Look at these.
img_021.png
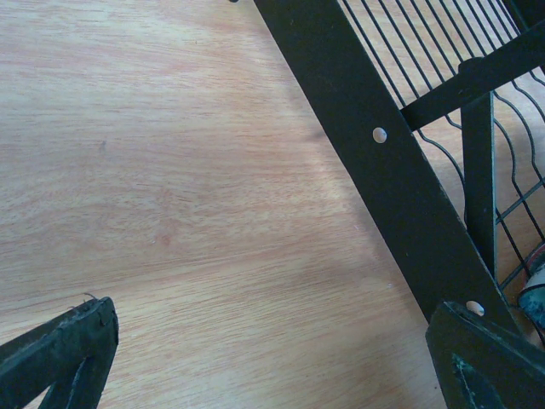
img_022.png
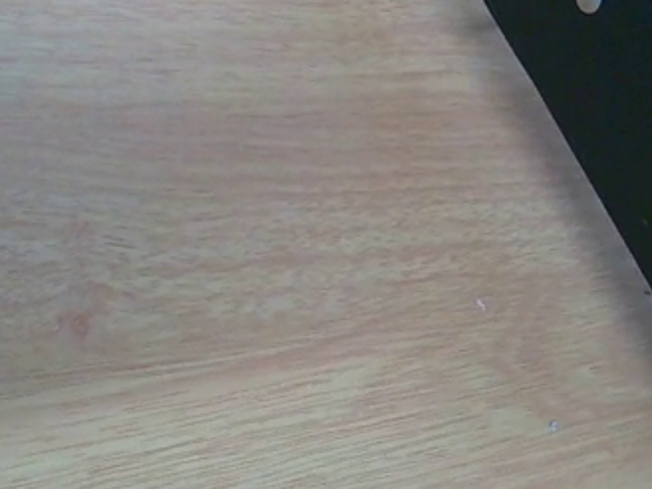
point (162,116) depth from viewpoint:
22 cm
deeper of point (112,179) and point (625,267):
Point (625,267)
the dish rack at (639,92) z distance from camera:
22 cm
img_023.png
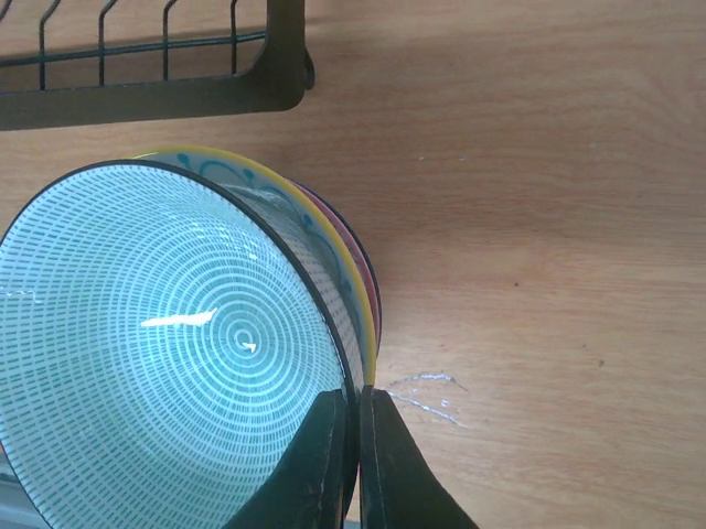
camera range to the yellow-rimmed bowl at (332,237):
11 cm
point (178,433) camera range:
14 cm
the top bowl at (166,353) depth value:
15 cm
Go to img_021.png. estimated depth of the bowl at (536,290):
22 cm
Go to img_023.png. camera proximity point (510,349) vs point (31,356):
Point (31,356)
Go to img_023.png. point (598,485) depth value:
21 cm
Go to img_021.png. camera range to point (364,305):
20 cm
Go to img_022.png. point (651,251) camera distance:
24 cm
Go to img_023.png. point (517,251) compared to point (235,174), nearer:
Point (235,174)
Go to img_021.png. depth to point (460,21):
30 cm
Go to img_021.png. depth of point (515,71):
11 cm
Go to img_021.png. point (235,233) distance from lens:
18 cm
